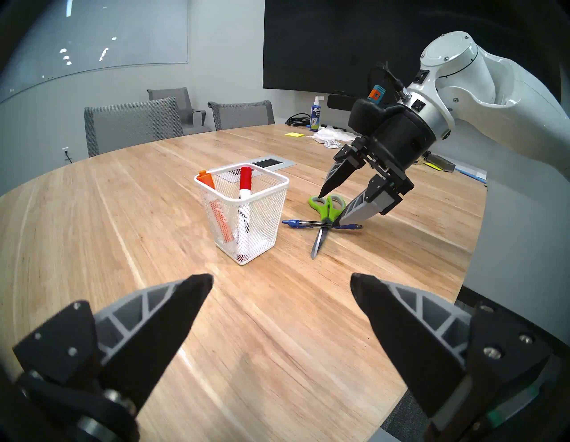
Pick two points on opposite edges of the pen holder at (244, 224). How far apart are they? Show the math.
Actual size ≈ 13.5 cm
Edges: (236, 164), (264, 251)
Size in the image = √((264 − 236)² + (251 − 164)²) = 91 px
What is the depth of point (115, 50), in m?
1.616
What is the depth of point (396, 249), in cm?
34.7
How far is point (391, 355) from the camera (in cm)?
7.5
